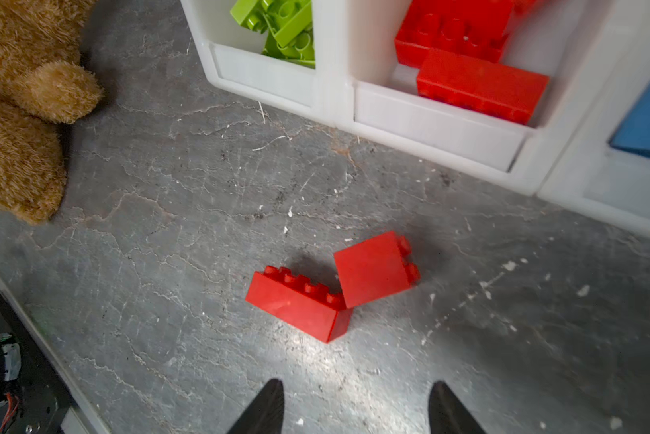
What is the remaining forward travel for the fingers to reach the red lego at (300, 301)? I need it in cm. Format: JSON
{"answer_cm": 6.6}
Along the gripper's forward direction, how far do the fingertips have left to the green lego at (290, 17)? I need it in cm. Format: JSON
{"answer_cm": 15.4}
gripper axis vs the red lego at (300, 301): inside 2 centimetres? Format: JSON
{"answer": false}
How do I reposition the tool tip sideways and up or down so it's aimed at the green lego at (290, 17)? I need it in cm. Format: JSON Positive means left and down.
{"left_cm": 4.9, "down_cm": -13.1}
